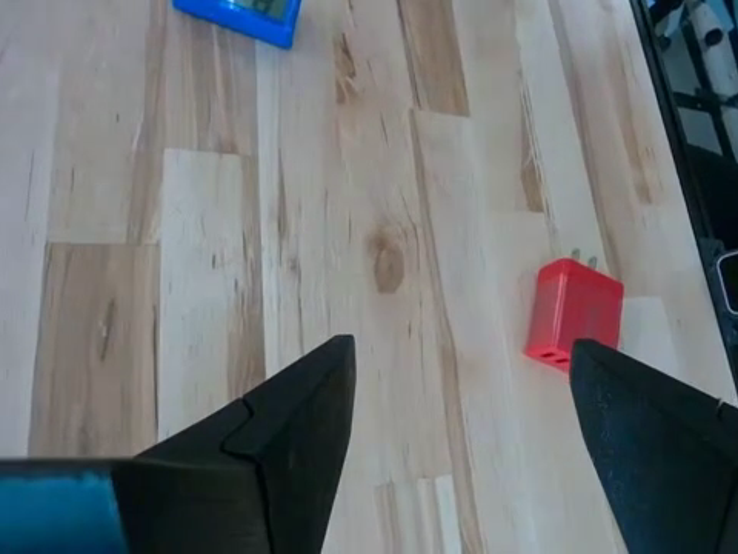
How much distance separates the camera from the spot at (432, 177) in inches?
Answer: 11.6
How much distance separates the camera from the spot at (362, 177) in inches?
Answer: 11.0
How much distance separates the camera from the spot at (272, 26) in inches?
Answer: 10.8
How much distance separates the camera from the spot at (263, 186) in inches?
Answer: 10.3
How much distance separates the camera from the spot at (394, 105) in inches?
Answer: 11.9
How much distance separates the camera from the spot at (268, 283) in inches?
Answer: 9.7
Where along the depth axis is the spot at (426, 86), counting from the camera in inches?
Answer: 12.4
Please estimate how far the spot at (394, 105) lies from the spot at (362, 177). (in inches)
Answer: 2.2
